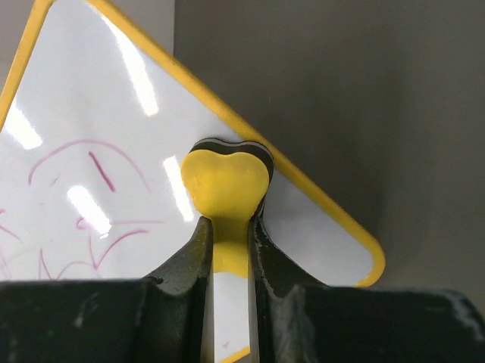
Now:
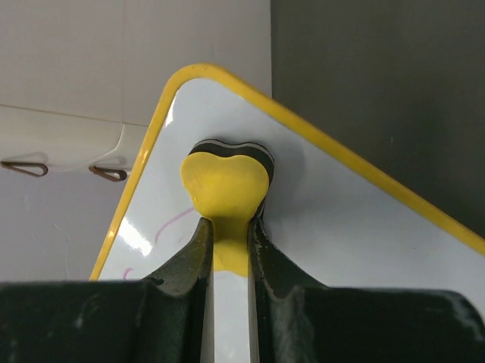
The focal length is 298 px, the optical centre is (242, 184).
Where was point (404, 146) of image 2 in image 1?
[273, 110]
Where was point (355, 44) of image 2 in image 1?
[240, 18]
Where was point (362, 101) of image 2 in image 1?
[243, 70]
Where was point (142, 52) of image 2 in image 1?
out of view
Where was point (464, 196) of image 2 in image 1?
[315, 152]
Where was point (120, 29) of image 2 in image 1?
out of view
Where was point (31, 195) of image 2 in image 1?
out of view
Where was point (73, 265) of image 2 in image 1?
out of view
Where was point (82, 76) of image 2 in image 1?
out of view
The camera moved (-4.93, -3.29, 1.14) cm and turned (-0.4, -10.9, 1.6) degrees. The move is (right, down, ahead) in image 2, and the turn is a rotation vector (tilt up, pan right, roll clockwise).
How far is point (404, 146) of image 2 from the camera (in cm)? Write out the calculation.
Same point in image 1: (273, 110)
Lens distortion: small
With the camera's turn undone = (273, 110) rotated by (0.4, 10.9, -1.6) degrees = (330, 103)
Shift in x = 330 - 404 = -74 px
Pixels from centre = 330 - 242 = 88 px
Depth = (focal length * move right - pixels from centre * move ahead) / shift = (298 * (-4.93) - 88 * 1.14) / (-74) = (-1469.14 - 100.32) / (-74) = -1569.46 / (-74) = 21.2 cm
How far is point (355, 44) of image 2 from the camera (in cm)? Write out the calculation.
Same point in image 1: (240, 18)
Lens distortion: small
With the camera's turn undone = (240, 18) rotated by (0.4, 10.9, -1.6) degrees = (293, 12)
Shift in x = 293 - 355 = -62 px
Pixels from centre = 293 - 242 = 51 px
Depth = (focal length * move right - pixels from centre * move ahead) / shift = (298 * (-4.93) - 51 * 1.14) / (-62) = (-1469.14 - 58.14) / (-62) = -1527.28 / (-62) = 24.6 cm
